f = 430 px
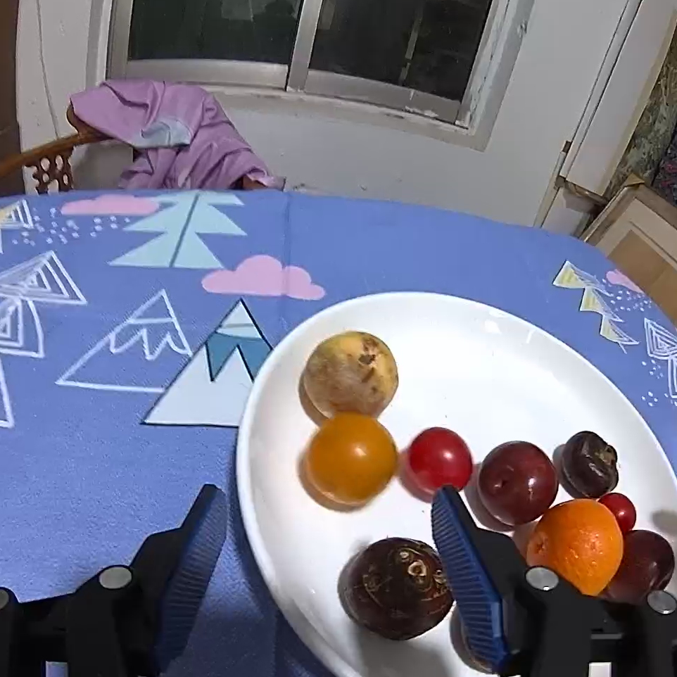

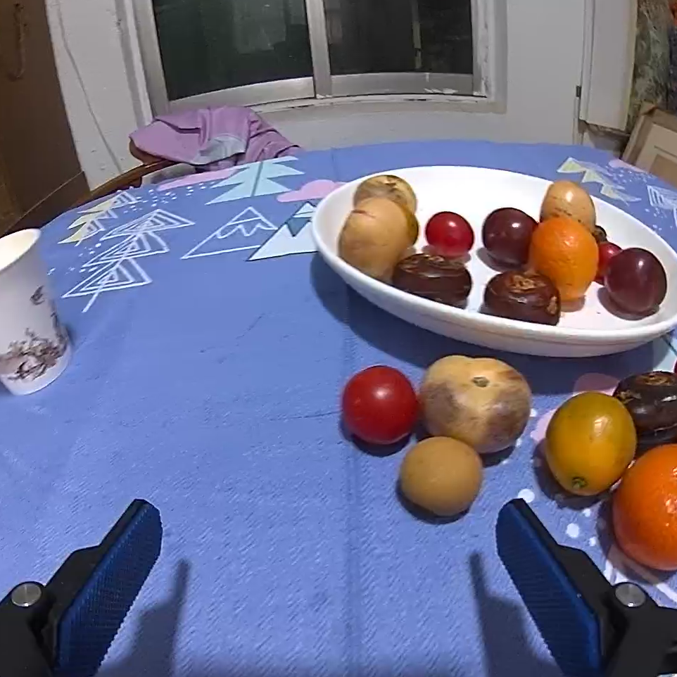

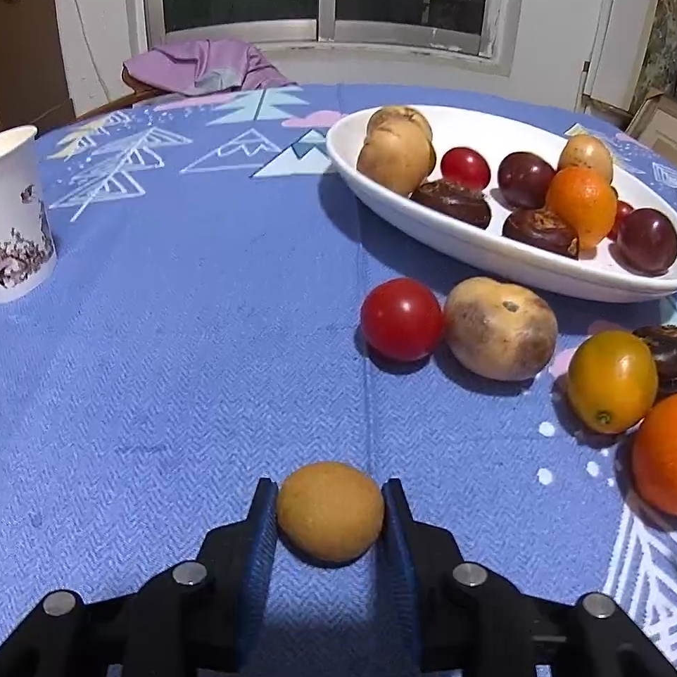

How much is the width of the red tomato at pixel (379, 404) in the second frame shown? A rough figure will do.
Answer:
Roughly 1 in
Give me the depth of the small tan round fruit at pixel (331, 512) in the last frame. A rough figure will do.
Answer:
Roughly 4 in
